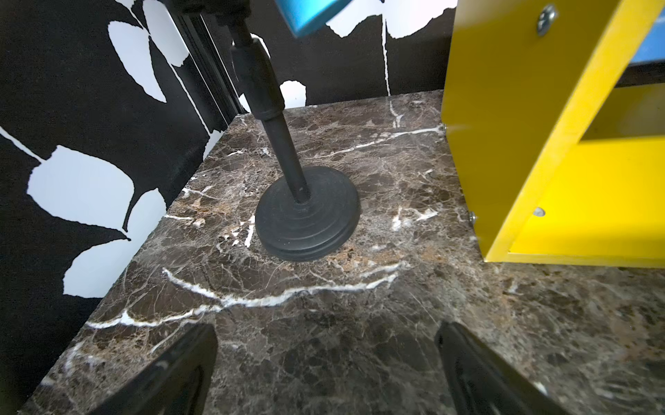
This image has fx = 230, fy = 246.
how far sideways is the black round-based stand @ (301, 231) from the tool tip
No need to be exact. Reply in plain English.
The lateral move that lines the hand up with the black round-based stand @ (301, 231) is 2 centimeters to the left.

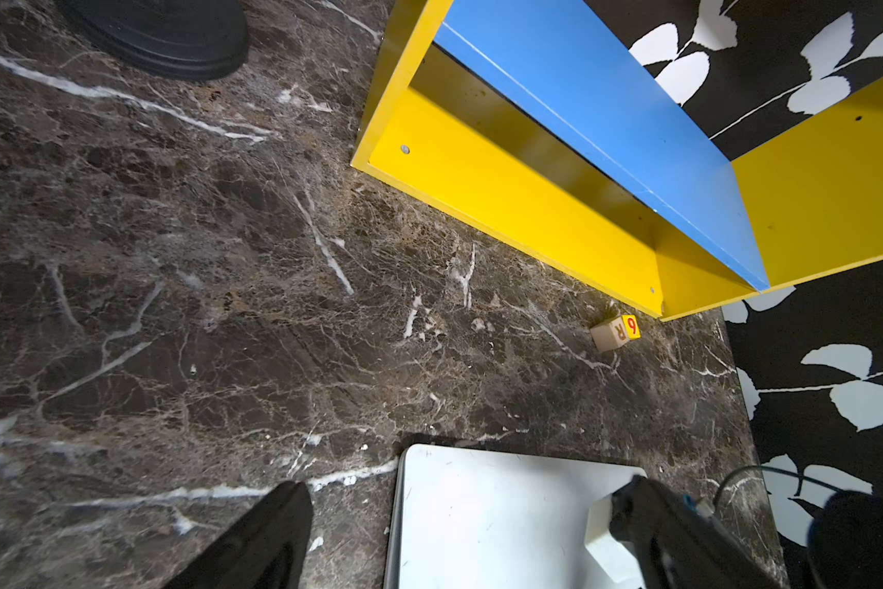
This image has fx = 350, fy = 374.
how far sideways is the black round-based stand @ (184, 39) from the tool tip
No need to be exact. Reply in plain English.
The lateral move that lines the hand up with the black round-based stand @ (184, 39) is 20 centimeters to the left.

